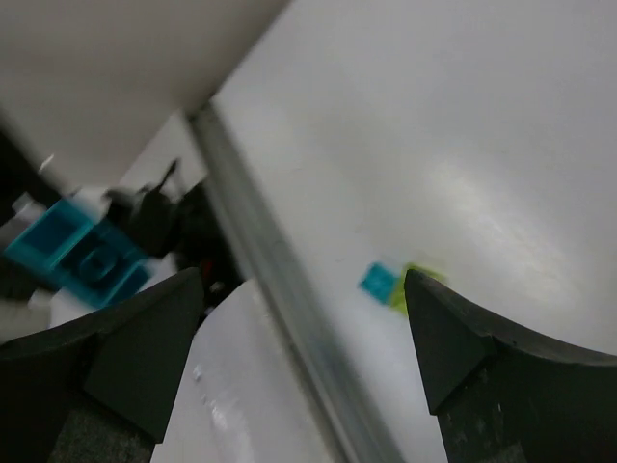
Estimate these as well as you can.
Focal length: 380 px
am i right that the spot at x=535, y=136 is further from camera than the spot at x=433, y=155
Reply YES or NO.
NO
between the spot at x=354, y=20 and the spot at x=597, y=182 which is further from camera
Farther: the spot at x=354, y=20
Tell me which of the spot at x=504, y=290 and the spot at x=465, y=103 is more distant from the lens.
The spot at x=465, y=103 sits farther back.
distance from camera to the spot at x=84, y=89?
Around 61.7 cm.
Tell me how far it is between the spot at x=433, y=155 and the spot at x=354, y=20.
Somewhere around 22.9 cm.
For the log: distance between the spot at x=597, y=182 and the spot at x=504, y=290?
Just about 11.0 cm.
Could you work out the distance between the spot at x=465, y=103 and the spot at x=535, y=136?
7.5 cm
